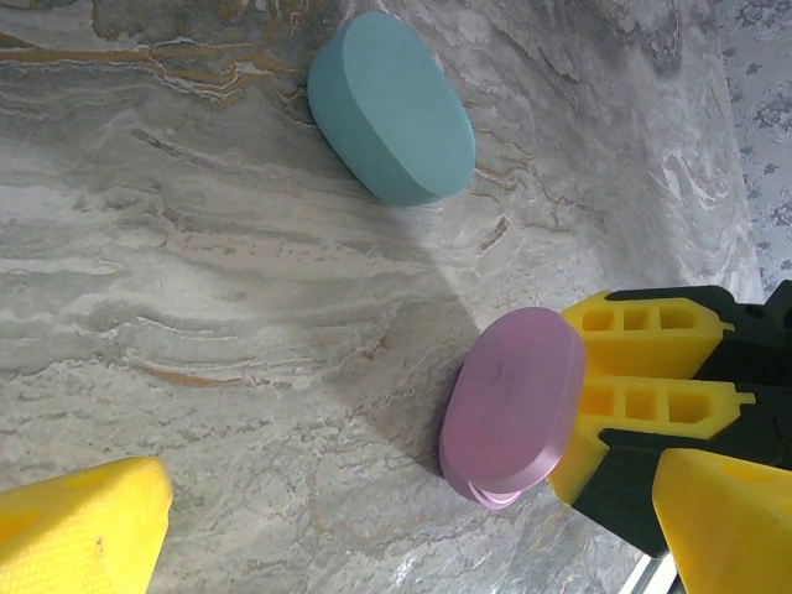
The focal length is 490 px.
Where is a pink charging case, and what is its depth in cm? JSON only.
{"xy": [514, 401], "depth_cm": 14.4}
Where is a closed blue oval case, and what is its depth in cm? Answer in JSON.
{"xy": [390, 110], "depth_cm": 13.7}
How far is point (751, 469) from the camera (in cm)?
7.9
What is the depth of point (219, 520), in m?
0.120
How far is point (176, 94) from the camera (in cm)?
12.2
